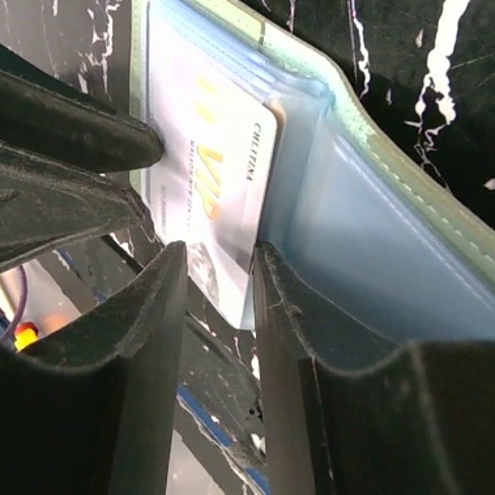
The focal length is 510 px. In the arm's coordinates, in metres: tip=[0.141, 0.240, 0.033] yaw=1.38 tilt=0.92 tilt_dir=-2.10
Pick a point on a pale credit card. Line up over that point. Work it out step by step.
Pale credit card: at (207, 184)
Going straight down, the gripper lands at: (235, 245)
Offset right in the image ≈ -0.013 m
Offset up in the image ≈ 0.015 m
Image right, in the arm's axes = (cos(yaw), sin(yaw)) = (cos(1.38), sin(1.38)) = (0.190, 0.982)
Image up, in the arm's axes = (-sin(yaw), cos(yaw)) = (-0.982, 0.190)
Move = offset right · image right + offset up · image up = -0.013 · (0.190, 0.982) + 0.015 · (-0.982, 0.190) = (-0.017, -0.010) m
New position = tip + move = (0.141, 0.240) + (-0.017, -0.010) = (0.124, 0.230) m
Length of the move = √((-0.017)² + (-0.010)²) = 0.01972 m
Lined up already (within 0.02 m)? 0.01972 < 0.02, so yes
